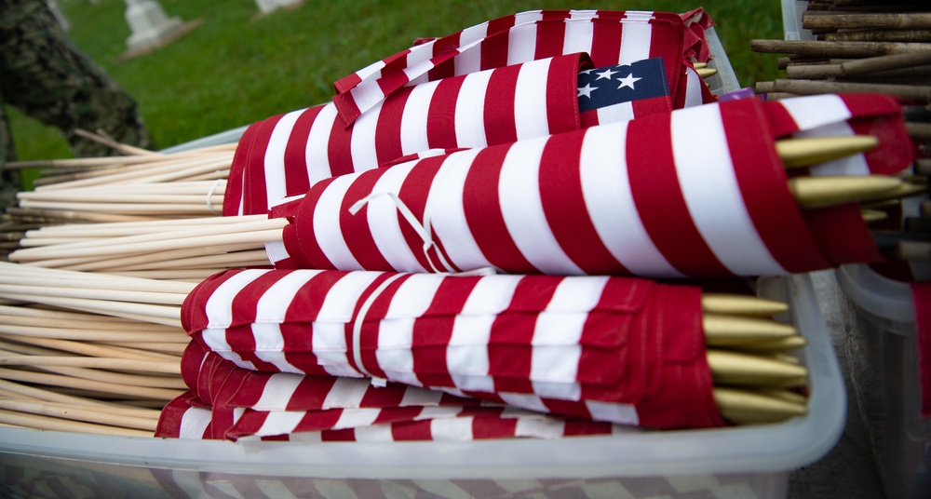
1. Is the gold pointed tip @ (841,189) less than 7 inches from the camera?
no
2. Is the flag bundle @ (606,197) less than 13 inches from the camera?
no
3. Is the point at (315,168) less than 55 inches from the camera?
yes
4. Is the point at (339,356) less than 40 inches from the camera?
yes
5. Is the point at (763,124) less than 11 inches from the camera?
no
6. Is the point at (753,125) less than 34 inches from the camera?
yes
